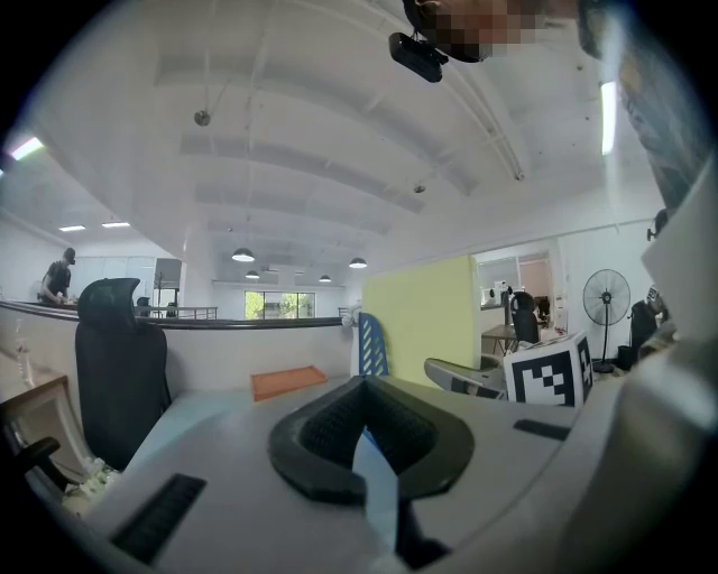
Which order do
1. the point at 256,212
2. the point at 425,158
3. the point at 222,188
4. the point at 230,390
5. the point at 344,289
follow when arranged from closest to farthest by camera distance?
the point at 230,390
the point at 425,158
the point at 222,188
the point at 256,212
the point at 344,289

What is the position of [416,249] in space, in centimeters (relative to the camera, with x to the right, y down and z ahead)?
(148.5, -105.8, 434.0)

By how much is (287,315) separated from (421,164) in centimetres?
609.5

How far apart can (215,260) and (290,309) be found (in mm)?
3328

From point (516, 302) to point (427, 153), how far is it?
2714 mm

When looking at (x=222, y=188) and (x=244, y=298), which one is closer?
(x=222, y=188)

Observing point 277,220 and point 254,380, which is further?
point 277,220

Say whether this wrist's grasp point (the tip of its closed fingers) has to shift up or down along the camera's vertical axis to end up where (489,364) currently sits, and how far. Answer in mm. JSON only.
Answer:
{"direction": "down", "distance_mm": 55}

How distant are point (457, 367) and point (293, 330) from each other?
0.614 m

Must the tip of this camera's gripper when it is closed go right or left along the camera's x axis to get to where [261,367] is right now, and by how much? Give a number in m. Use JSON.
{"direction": "left", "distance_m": 0.386}

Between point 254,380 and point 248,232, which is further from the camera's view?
point 248,232

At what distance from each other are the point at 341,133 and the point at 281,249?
470.1 cm

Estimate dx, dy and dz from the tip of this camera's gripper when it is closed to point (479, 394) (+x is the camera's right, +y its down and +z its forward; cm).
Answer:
(12.1, 6.1, 3.5)

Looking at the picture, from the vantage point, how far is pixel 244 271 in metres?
5.531

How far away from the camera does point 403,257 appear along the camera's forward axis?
4.728 metres

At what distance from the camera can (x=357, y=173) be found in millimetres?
3014

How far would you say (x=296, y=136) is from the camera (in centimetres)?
203.9

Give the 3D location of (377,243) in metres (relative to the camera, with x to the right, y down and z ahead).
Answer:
(0.561, -1.546, 5.660)

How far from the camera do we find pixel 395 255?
16.407 ft

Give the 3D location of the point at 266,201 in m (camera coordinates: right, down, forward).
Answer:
(-2.311, -2.152, 3.563)

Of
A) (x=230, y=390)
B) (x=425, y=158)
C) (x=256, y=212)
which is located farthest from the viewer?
(x=256, y=212)

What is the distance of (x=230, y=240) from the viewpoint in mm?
4708

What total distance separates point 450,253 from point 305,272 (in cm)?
504.5

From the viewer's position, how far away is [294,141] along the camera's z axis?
7.053 ft

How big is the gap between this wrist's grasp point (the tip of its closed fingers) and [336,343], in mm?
658

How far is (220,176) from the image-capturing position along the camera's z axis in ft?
8.118

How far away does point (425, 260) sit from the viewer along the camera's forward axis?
13.454 ft
